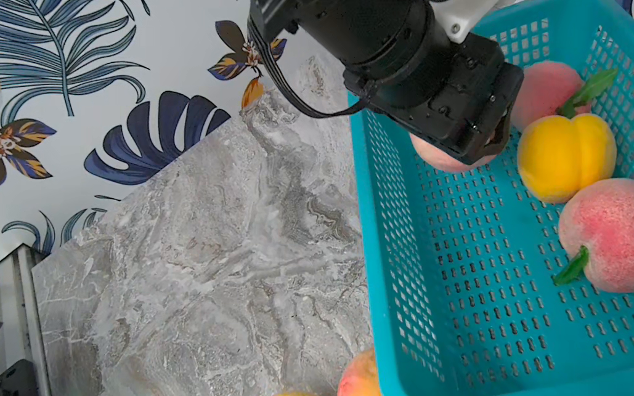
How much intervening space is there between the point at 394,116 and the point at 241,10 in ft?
1.559

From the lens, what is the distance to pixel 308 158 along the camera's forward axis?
544 millimetres

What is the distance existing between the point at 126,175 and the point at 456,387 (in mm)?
581

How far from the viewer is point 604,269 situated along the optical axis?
27.1 cm

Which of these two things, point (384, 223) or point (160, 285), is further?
point (160, 285)

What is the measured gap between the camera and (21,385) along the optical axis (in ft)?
1.599

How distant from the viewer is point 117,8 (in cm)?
58.9

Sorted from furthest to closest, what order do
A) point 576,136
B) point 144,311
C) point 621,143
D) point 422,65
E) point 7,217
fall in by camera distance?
point 7,217 > point 144,311 > point 621,143 > point 576,136 > point 422,65

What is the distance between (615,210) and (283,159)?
1.295ft

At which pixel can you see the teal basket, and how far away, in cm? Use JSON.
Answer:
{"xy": [606, 393], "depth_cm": 18.6}

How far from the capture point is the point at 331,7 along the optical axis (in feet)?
0.704

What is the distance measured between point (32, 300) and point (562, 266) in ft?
2.062

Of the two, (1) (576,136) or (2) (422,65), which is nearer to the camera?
(2) (422,65)

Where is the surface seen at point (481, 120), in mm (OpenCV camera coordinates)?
(110, -48, 264)

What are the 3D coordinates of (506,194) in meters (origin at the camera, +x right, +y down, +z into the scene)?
(0.192, -0.004, 0.392)

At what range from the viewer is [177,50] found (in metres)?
0.649

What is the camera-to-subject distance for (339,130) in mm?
554

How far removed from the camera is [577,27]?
382 millimetres
